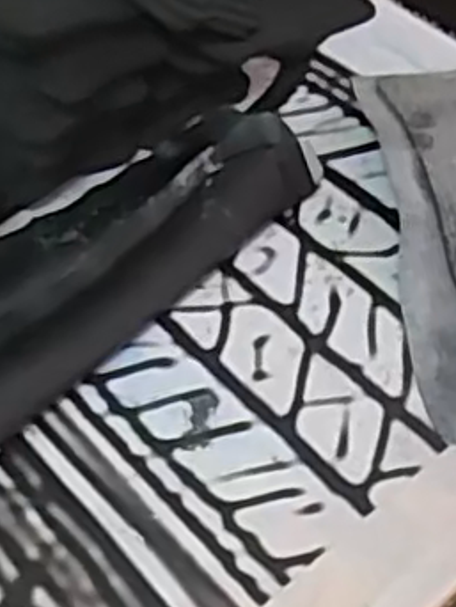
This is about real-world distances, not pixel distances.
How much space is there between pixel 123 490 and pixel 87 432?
1.28 inches

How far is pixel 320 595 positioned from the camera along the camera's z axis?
360mm

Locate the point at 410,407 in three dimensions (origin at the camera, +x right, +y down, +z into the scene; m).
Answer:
(0.074, 0.042, 0.409)

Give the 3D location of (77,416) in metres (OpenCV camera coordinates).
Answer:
(-0.062, 0.047, 0.422)

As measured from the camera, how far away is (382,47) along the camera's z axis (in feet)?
1.862

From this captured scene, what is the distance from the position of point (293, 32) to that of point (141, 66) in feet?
0.414

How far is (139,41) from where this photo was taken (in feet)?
1.606

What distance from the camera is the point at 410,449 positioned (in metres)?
0.396

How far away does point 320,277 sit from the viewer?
461 millimetres

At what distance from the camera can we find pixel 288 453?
0.401 meters

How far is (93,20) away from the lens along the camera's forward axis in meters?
0.474

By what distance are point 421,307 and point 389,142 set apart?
0.274 ft

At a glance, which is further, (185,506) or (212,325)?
(212,325)

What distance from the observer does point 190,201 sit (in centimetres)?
47.2

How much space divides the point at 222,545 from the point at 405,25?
330mm

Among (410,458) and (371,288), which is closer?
(410,458)

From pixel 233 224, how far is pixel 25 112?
0.105 meters

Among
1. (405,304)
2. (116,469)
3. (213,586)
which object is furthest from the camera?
(405,304)

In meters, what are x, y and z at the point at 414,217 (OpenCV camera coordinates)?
(0.083, -0.038, 0.457)

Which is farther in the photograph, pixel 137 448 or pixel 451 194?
pixel 451 194

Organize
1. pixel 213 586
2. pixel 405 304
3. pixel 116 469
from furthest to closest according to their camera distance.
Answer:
pixel 405 304 → pixel 116 469 → pixel 213 586

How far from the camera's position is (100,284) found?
17.90 inches

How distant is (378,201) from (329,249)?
37mm
